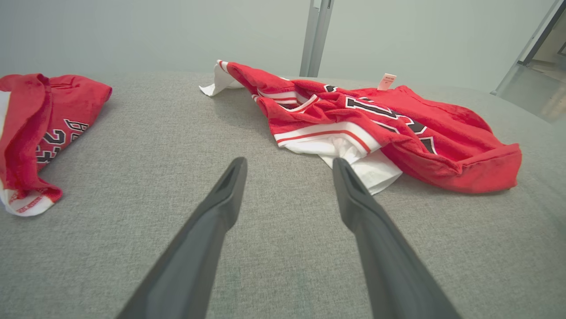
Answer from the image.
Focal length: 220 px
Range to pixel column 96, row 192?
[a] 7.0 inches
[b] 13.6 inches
a
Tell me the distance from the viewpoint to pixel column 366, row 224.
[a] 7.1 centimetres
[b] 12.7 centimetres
a
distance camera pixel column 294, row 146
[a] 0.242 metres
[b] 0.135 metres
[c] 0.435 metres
a
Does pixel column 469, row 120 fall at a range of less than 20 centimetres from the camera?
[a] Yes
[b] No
b
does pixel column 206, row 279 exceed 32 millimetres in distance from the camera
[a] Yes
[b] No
a
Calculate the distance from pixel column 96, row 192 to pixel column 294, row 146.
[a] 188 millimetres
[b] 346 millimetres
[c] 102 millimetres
a
